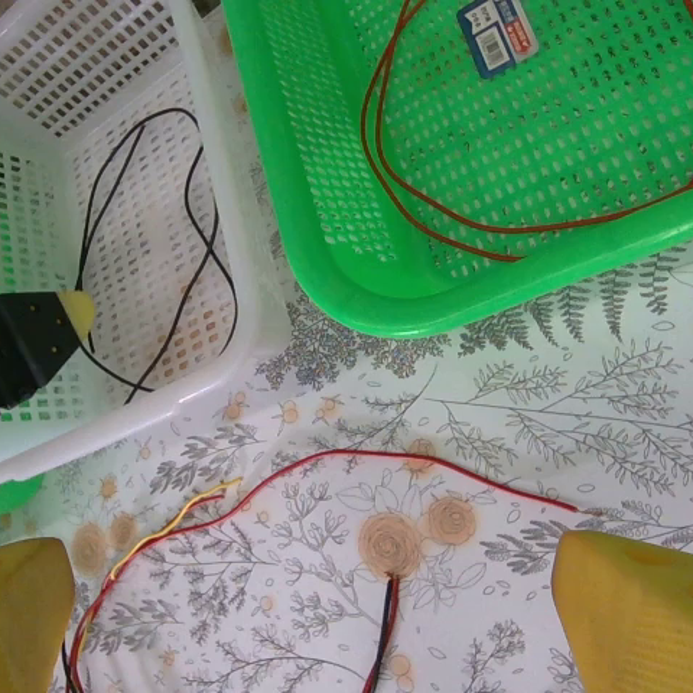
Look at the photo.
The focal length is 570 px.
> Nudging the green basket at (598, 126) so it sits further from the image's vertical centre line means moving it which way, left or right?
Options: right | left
right
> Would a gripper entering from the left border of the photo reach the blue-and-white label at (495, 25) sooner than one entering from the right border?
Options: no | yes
no
